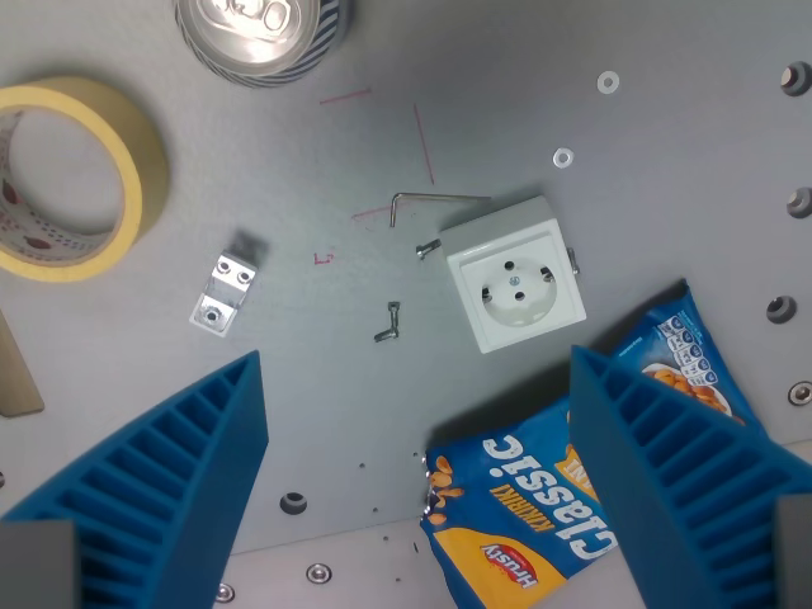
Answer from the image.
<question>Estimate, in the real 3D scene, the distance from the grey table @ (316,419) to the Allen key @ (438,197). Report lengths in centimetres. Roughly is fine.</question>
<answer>roughly 17 cm</answer>
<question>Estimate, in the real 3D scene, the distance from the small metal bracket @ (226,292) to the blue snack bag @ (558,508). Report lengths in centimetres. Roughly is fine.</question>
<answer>roughly 24 cm</answer>
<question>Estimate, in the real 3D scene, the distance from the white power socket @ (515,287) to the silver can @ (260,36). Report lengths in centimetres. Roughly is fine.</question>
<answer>roughly 19 cm</answer>
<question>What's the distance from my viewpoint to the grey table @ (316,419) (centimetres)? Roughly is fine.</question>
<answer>Maybe 50 cm.</answer>
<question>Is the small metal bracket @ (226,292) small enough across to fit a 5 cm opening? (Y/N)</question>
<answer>Y</answer>
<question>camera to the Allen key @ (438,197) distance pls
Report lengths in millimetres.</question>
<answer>I'd estimate 439 mm.</answer>
